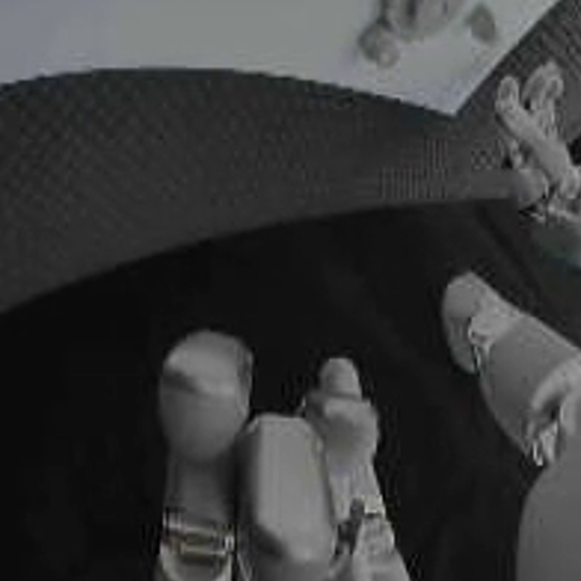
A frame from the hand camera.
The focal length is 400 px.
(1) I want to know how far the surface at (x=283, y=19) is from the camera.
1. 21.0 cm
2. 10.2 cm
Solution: 1.
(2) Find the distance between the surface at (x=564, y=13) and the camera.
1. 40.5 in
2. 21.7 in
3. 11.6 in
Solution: 3.
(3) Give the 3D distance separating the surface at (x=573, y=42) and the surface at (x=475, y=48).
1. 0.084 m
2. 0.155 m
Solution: 2.
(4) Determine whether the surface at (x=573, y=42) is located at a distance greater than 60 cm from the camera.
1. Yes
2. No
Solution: 2.
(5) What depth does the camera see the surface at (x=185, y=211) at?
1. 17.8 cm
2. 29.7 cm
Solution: 2.
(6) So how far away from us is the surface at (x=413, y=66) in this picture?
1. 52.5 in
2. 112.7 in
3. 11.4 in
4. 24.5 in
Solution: 3.
